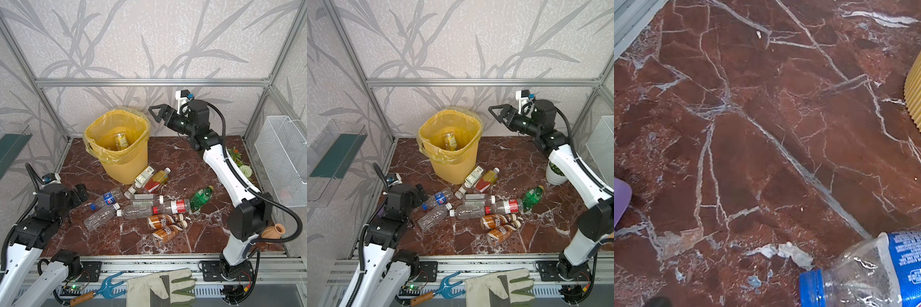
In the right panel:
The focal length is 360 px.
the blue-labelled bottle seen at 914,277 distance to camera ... 26.1 cm.
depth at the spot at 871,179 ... 33.5 cm.
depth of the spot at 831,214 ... 32.2 cm.
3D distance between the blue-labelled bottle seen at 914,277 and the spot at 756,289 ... 12.3 cm.
